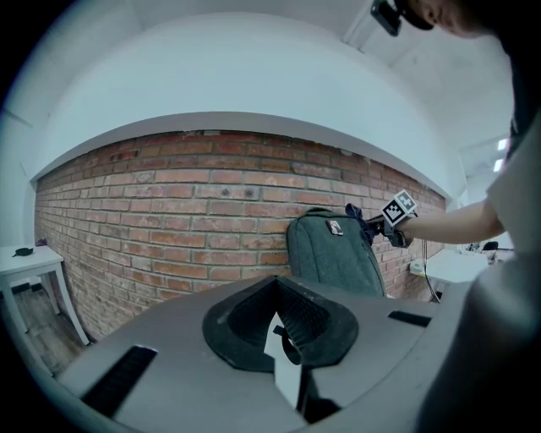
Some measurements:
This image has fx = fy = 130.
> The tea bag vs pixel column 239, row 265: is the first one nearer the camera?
No tea bag in this image
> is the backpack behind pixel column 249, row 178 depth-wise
No
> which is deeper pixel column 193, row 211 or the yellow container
Can't see any yellow container
